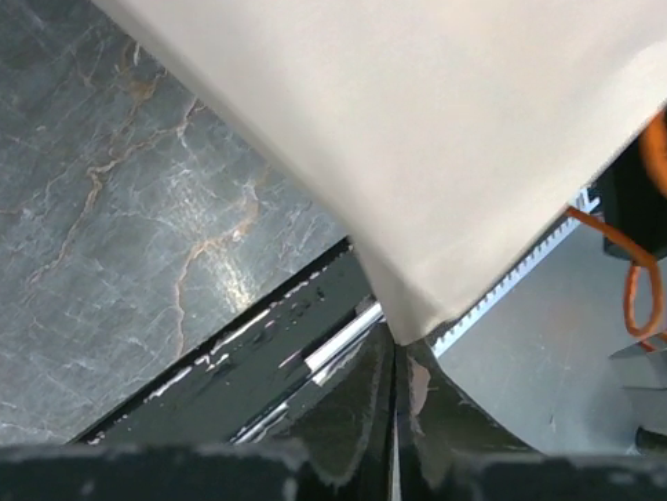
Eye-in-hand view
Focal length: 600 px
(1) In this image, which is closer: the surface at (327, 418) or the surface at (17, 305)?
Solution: The surface at (327, 418)
